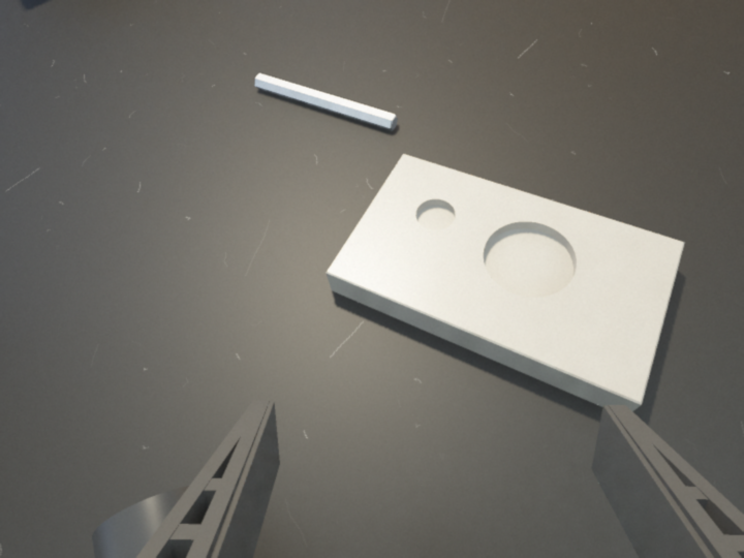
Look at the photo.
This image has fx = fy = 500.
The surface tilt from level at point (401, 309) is 89 deg.
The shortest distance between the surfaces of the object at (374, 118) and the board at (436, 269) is 0.025 m.
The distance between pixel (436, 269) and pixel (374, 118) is 0.086 m.
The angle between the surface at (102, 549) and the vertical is 54 deg.
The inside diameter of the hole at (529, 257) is 0.030 m.
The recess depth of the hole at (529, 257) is 0.004 m.
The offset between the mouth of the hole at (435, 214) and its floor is 0.003 m.
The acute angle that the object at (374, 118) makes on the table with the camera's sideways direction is 29 deg.
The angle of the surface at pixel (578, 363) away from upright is 90 deg.
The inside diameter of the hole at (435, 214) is 0.014 m.
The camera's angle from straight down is 31 deg.
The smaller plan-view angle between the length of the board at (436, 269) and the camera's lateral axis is 28 deg.
